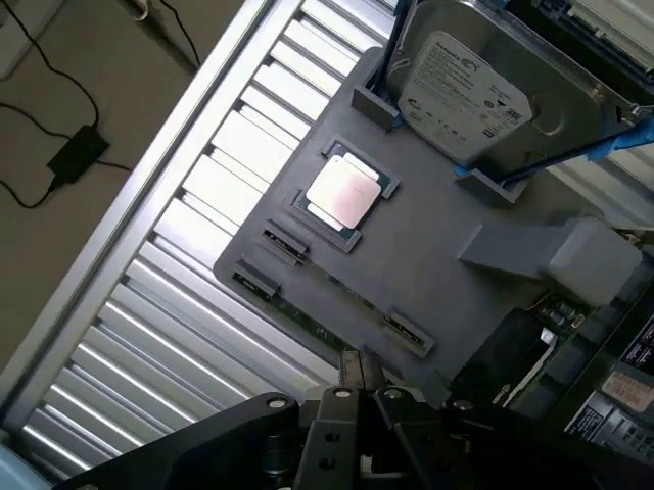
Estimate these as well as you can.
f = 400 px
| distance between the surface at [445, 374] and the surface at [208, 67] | 29.0 cm |
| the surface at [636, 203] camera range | 30.2 cm |
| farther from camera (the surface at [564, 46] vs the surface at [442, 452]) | the surface at [564, 46] |
